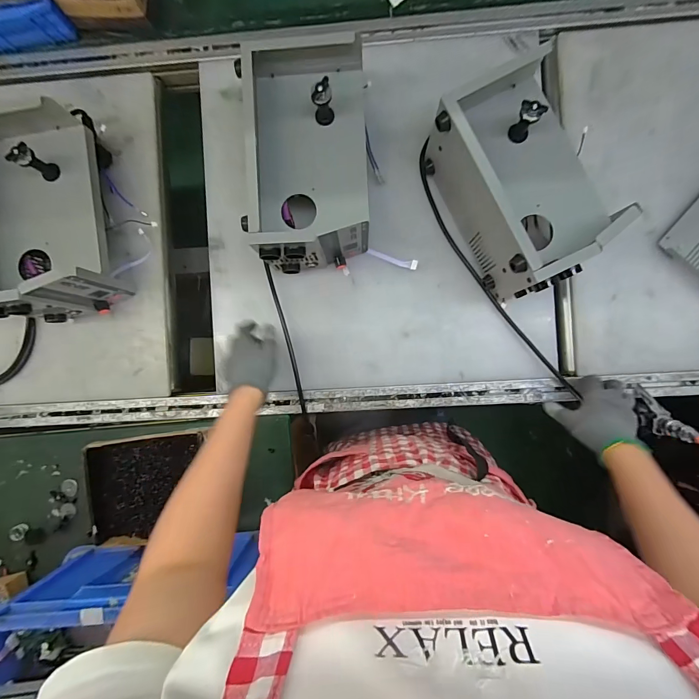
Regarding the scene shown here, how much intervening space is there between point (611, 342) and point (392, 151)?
501mm

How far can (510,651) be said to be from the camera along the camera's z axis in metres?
0.180

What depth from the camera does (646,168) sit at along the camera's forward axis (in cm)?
61.4

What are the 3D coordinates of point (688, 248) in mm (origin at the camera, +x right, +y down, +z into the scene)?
(561, -167, 604)

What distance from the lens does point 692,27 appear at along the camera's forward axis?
611mm

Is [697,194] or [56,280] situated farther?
[697,194]

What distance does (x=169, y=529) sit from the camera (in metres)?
0.355

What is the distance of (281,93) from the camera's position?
1.815 ft

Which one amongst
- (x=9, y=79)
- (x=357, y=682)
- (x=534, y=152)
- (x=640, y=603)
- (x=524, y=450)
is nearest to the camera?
(x=357, y=682)

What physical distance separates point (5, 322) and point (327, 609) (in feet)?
2.554

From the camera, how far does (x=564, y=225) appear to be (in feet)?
1.728

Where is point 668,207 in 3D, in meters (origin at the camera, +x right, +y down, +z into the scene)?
(0.536, -0.238, 0.612)

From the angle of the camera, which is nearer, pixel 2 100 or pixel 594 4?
pixel 594 4

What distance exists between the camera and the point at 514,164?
542 millimetres

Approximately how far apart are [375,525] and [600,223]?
0.533m

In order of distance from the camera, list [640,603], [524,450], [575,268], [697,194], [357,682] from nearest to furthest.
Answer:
1. [357,682]
2. [640,603]
3. [575,268]
4. [697,194]
5. [524,450]

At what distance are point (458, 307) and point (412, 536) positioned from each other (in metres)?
0.464

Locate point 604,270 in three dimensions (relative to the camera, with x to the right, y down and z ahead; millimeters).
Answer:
(436, -136, 625)

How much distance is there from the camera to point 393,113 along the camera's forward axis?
62.4 cm

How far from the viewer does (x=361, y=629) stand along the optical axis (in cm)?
18.8

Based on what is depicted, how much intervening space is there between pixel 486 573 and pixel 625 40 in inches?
33.67

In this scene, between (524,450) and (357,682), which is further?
(524,450)

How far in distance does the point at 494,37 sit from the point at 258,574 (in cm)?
84.3
